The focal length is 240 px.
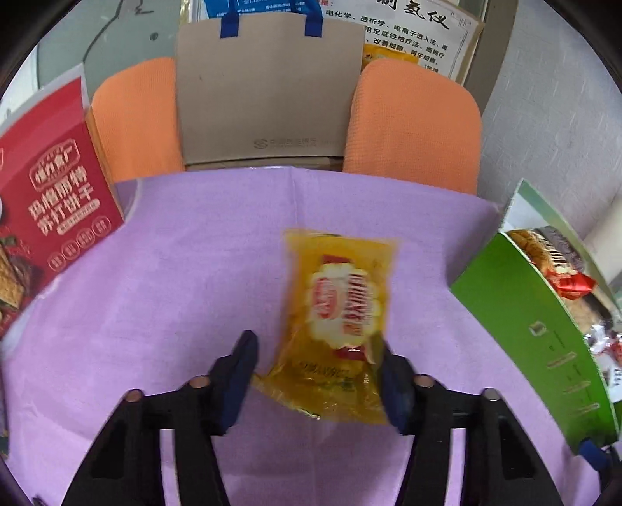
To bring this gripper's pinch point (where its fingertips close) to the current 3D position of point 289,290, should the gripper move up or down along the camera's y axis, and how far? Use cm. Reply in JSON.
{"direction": "up", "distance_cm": 2.4}

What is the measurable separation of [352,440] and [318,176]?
0.23 meters

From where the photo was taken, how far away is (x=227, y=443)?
94 mm

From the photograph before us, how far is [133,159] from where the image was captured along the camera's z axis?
457 millimetres

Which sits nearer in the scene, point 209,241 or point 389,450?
point 389,450

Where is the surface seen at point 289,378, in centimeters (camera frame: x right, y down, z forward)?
(-1.0, 4.6, 9.9)

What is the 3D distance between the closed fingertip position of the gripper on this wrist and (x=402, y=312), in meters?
0.07

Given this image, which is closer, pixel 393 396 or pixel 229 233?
pixel 393 396

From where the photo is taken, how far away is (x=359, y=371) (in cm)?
9.3

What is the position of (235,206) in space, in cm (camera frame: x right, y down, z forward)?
(-6.5, -5.7, 19.0)

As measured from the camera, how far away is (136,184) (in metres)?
0.20

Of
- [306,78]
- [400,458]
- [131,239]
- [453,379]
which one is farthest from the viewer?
[306,78]

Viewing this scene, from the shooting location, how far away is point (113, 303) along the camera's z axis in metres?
0.13

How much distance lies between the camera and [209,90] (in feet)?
1.24

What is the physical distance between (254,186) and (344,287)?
5.92 inches

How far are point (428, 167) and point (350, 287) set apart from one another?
19.77 inches

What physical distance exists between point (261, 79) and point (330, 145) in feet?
0.80

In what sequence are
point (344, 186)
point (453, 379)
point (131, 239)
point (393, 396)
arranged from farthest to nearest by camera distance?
point (344, 186) → point (131, 239) → point (453, 379) → point (393, 396)

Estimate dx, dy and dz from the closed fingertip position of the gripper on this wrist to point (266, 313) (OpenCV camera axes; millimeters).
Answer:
(-27, -11, 10)

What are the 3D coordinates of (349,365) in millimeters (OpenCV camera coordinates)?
(15, 38, 93)

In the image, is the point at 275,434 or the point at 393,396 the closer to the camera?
the point at 393,396

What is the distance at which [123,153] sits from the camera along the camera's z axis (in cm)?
43.6

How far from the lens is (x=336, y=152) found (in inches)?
22.22

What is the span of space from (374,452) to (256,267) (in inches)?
5.36

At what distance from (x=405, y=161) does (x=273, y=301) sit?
0.46 meters

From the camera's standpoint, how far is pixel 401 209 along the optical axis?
0.711ft

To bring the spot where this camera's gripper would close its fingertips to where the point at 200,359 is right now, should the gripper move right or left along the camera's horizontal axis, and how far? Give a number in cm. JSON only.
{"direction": "left", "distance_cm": 6.3}
